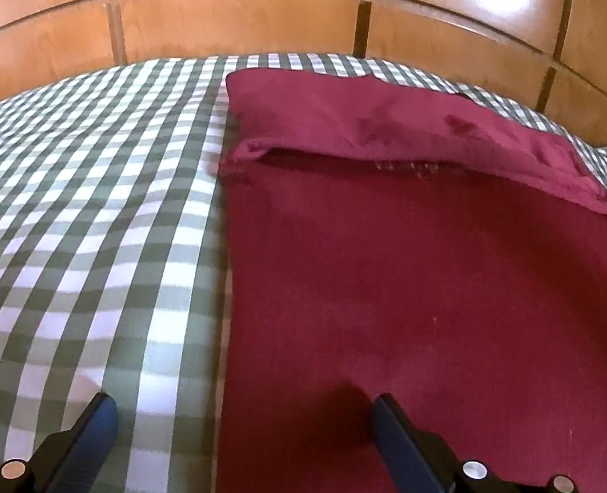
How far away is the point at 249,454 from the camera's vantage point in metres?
0.099

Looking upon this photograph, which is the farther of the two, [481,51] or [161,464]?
[481,51]

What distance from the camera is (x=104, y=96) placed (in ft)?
1.182

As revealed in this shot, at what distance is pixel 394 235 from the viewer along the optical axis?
0.617ft

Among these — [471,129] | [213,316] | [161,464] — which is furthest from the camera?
[471,129]

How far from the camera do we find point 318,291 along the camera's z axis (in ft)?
0.498

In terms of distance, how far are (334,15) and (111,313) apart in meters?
0.543

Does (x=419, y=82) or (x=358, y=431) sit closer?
(x=358, y=431)

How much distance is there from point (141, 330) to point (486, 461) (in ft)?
0.488

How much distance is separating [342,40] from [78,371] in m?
0.573

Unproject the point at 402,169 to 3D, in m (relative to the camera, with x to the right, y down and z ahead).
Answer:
(0.073, -0.057, 0.247)

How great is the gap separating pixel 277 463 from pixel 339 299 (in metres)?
0.073

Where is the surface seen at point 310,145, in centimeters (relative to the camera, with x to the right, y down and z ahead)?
(0.6, -6.8, 23.3)

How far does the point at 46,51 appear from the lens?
43.0cm

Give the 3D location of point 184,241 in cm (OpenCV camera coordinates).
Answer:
(-6.2, -0.3, 17.8)

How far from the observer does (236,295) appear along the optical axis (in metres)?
0.147

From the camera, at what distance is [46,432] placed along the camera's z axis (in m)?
0.092

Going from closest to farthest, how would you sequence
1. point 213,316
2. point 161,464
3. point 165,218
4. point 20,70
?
point 161,464 < point 213,316 < point 165,218 < point 20,70

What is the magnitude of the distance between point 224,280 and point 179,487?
9.4 centimetres

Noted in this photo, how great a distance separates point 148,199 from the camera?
0.207 meters

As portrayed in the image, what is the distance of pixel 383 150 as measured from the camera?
0.242 meters

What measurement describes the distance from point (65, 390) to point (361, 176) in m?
0.209

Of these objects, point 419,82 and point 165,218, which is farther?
point 419,82
